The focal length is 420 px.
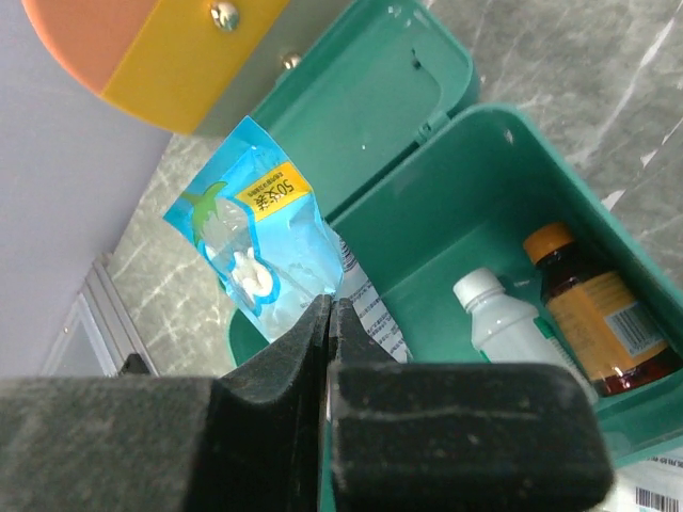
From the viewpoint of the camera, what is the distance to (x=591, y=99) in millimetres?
284

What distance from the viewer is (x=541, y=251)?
25.2 centimetres

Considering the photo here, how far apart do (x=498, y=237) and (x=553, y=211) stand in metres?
0.041

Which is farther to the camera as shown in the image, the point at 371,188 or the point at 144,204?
the point at 144,204

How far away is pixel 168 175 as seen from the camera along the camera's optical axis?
572mm

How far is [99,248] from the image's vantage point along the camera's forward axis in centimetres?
63.8

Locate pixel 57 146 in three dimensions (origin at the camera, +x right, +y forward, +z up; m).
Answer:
(-0.370, 0.525, 0.135)

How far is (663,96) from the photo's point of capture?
261 mm

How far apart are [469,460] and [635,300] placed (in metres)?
0.244

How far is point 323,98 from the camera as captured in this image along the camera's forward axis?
0.333 m

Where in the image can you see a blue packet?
(254, 240)

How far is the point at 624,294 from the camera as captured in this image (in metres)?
0.223

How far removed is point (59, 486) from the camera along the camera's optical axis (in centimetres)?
2.9

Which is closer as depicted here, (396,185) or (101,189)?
(396,185)

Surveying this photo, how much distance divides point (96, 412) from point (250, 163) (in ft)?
0.394

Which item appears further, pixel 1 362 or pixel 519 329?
pixel 1 362

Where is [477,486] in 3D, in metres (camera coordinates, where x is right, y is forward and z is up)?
(0.009, 0.029, -0.016)

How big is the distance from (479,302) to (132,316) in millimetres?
487
